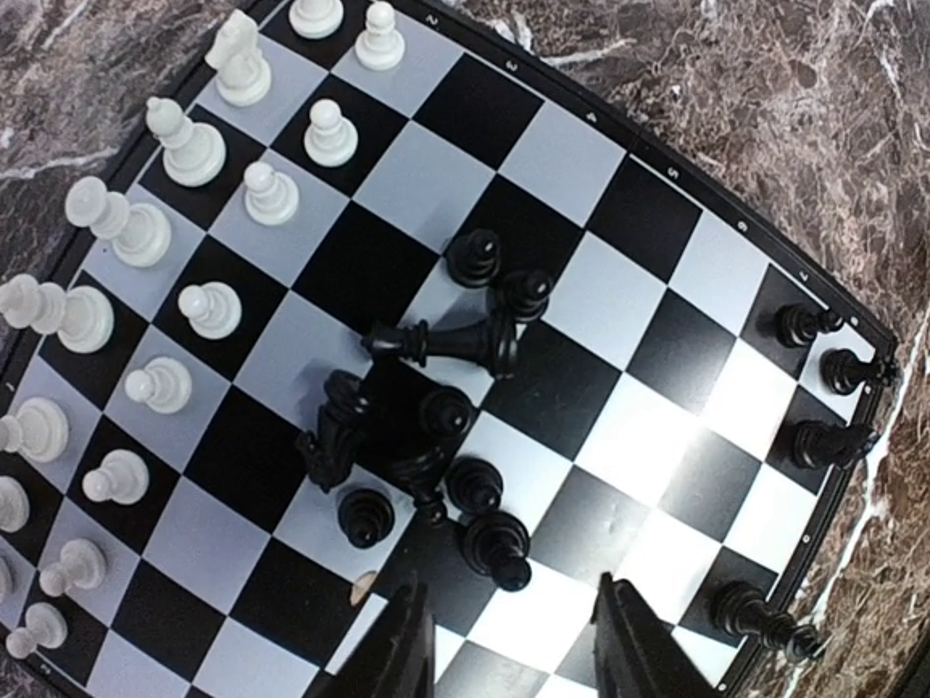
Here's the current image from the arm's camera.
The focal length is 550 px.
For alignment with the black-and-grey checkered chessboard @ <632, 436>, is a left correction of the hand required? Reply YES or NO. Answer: NO.
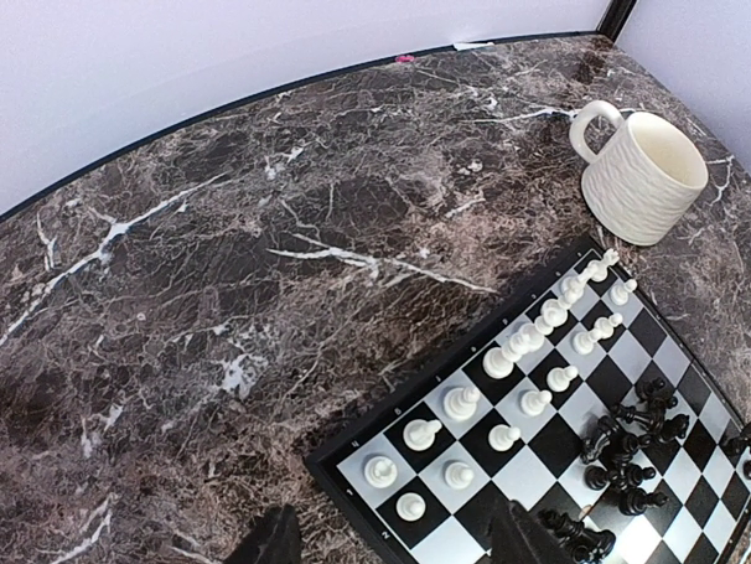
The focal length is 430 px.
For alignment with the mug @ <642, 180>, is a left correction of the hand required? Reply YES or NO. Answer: NO.
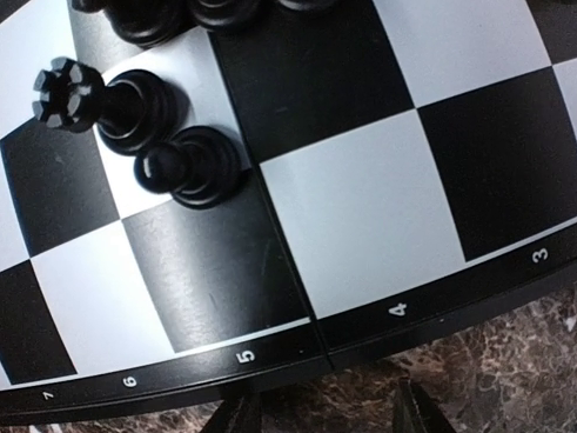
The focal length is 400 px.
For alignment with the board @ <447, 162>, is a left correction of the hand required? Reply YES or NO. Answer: NO.
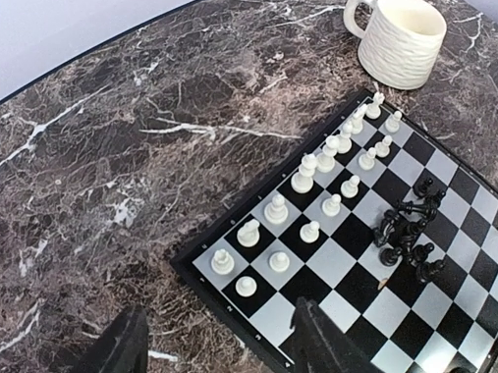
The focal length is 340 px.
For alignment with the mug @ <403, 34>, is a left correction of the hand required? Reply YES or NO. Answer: NO.
